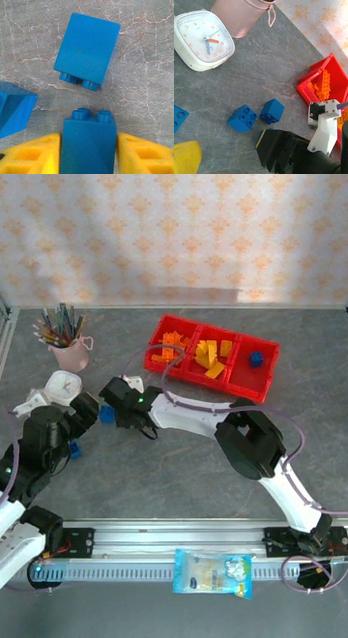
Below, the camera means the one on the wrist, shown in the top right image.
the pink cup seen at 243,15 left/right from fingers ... 6.1 cm left
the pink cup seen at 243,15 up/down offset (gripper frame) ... 8.0 cm up
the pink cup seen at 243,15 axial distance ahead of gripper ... 25.8 cm
